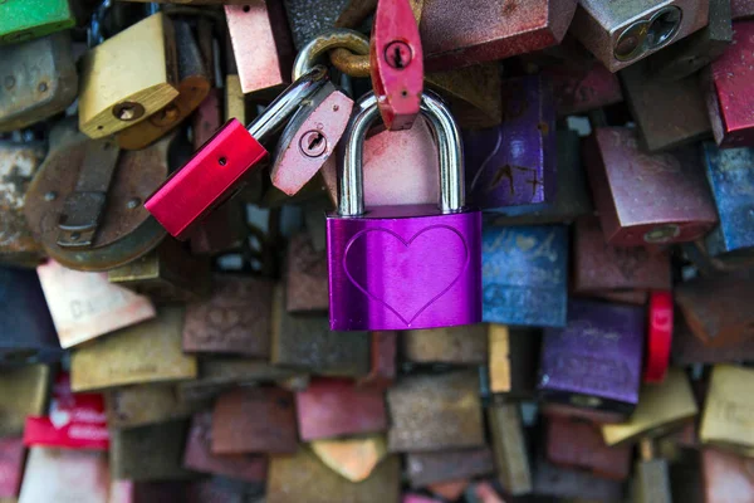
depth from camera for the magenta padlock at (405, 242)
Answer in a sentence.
The distance from the camera to the magenta padlock at (405, 242) is 27.4 cm.
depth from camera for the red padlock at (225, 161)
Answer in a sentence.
The distance from the camera to the red padlock at (225, 161) is 27.0 cm.
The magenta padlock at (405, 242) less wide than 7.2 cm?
yes
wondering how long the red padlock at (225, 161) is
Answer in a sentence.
Based on the photo, the length of the red padlock at (225, 161) is estimated at 5.7 cm.
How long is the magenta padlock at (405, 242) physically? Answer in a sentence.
At its longest, the magenta padlock at (405, 242) measures roughly 6.2 cm.
